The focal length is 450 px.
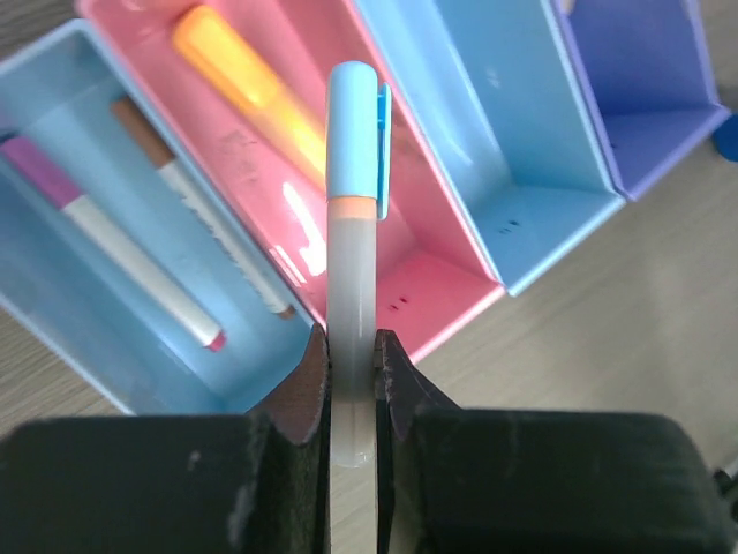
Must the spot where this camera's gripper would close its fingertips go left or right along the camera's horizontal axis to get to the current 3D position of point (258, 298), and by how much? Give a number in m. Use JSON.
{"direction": "left", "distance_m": 0.055}

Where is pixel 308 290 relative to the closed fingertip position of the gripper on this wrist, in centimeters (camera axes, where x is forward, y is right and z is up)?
(9.6, -3.0, 1.2)

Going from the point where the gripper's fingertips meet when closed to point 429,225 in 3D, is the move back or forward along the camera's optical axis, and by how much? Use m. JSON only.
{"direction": "forward", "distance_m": 0.073}

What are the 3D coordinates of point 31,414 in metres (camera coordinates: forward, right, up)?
(0.217, -0.164, -0.066)

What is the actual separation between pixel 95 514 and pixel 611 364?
0.390 metres

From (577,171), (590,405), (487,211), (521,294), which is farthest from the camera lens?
(590,405)

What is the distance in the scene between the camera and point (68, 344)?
0.519ft

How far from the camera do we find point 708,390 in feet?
1.353

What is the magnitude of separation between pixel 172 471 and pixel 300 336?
220 mm

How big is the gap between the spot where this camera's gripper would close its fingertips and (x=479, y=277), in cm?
8.3

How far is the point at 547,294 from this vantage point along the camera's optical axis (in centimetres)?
31.2

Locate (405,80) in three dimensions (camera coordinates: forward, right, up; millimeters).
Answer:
(235, 18, 104)

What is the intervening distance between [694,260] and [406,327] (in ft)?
0.936

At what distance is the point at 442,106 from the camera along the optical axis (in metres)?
0.246

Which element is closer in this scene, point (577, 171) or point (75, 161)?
point (75, 161)

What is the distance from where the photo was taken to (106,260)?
0.209 m

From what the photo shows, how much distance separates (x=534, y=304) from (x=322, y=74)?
0.202m

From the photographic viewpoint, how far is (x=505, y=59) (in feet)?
0.706

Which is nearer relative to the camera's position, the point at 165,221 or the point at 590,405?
the point at 165,221

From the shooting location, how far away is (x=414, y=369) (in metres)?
0.105

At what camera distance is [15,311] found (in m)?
0.146

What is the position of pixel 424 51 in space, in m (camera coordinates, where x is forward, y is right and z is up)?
(0.235, 0.029, 0.119)

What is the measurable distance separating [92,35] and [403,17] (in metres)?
0.150

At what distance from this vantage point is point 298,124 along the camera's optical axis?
0.211 meters

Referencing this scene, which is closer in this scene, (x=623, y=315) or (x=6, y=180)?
(x=6, y=180)

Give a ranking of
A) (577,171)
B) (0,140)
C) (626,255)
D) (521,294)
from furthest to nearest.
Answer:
(626,255) → (521,294) → (577,171) → (0,140)

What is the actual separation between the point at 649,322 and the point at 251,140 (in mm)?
329
